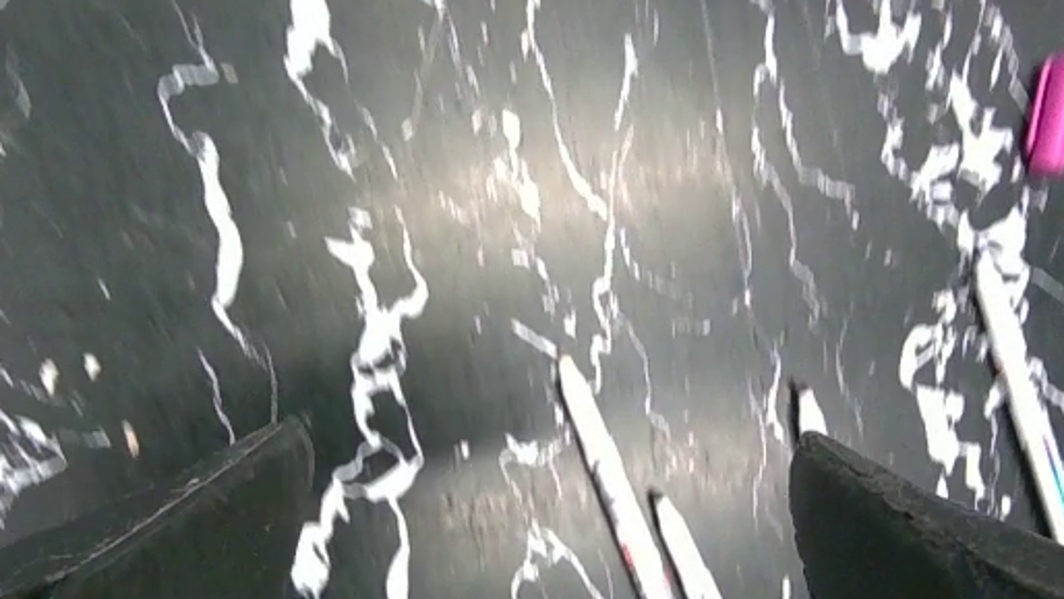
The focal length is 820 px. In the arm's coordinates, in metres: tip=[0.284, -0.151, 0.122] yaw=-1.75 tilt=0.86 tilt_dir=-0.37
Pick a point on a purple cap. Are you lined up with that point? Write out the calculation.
Purple cap: at (1054, 112)
Going straight down, the gripper lands at: (477, 388)
Error right in the image: about 0.200 m
Error up in the image: about 0.094 m
Image right, in the arm's axes = (cos(yaw), sin(yaw)) = (cos(-1.75), sin(-1.75)) = (-0.178, -0.984)
Image up, in the arm's axes = (-sin(yaw), cos(yaw)) = (0.984, -0.178)
Move = error right * image right + error up * image up = 0.200 * (-0.178, -0.984) + 0.094 * (0.984, -0.178) = (0.057, -0.214) m
Target = tip + move = (0.284, -0.151) + (0.057, -0.214) = (0.341, -0.365) m
Distance to move = sqrt(0.057^2 + (-0.214)^2) = 0.221 m
Lined up (within 0.02 m)? 0.221 >= 0.02, so no
